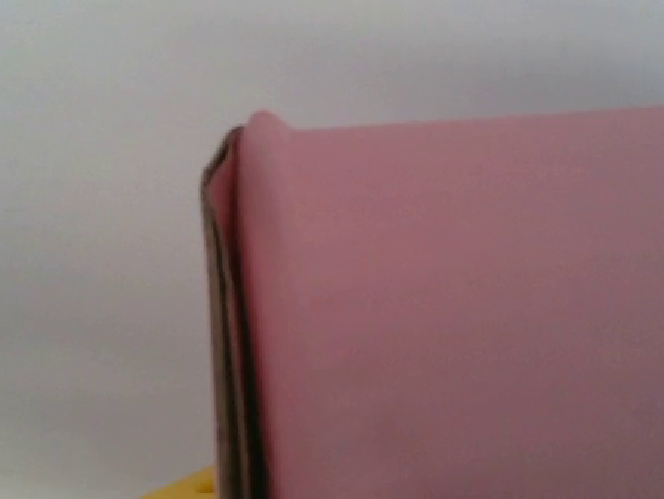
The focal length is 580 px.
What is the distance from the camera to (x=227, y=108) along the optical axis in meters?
0.247

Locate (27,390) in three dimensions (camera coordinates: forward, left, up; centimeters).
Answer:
(20.1, 11.1, -5.1)

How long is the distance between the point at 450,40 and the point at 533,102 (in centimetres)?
4.7

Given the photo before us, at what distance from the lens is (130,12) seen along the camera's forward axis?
25.3 cm

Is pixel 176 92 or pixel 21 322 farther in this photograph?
pixel 176 92

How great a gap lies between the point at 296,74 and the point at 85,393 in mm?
159

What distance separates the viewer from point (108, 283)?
0.217 meters

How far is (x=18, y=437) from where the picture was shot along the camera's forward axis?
0.642 ft

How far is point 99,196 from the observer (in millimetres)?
226

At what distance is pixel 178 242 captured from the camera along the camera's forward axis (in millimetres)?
227

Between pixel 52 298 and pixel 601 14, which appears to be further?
pixel 601 14

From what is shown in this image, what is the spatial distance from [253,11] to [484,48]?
10.8 centimetres

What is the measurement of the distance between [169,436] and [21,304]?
0.075 meters

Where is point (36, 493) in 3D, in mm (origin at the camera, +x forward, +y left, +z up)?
(192, 104, -86)

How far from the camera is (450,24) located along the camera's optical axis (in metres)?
0.279

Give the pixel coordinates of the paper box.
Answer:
(494, 378)

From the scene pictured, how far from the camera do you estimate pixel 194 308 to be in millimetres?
220

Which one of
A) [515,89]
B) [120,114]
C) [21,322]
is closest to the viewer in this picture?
[21,322]
